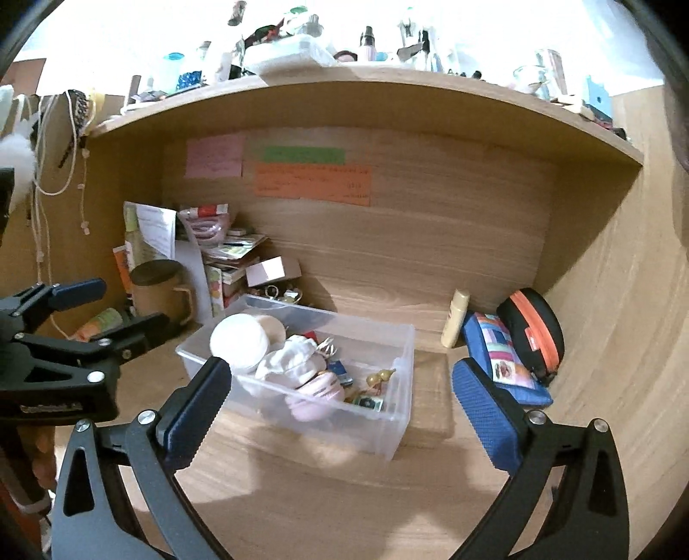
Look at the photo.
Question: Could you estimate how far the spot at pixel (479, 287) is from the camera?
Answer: 42.2 cm

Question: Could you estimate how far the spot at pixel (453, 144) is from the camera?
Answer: 34.5 cm

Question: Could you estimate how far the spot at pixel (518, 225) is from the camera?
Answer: 36.5 cm

